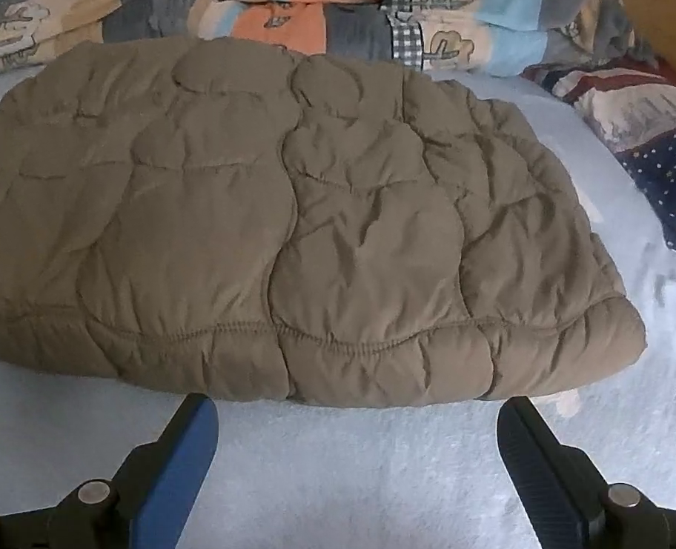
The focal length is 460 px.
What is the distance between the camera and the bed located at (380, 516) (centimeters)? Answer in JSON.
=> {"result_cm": 22.2}
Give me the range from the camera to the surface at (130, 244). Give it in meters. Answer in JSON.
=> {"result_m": 0.223}
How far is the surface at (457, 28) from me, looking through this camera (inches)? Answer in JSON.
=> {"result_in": 29.3}
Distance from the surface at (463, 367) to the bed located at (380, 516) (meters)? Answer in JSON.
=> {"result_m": 0.095}
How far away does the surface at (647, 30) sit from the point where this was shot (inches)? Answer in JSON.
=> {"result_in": 37.2}
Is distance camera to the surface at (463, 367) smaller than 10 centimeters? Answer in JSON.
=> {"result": false}
